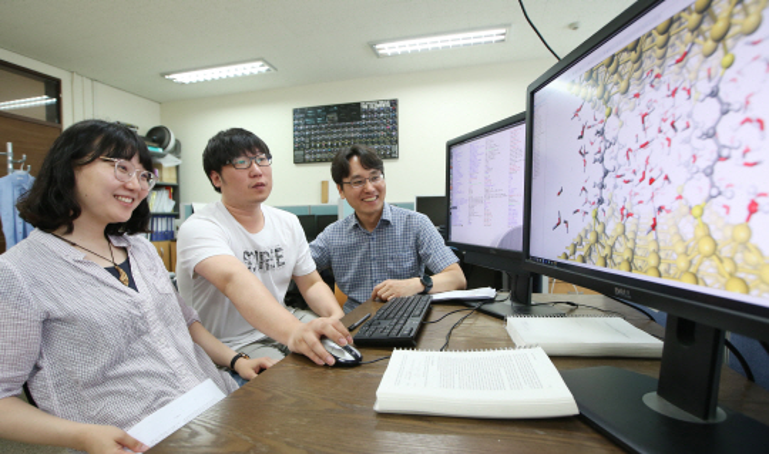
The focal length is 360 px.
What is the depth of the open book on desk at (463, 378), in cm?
45.2
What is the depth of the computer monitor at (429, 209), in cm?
282.0
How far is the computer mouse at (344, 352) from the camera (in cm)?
61.2
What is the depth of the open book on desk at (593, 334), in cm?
64.4
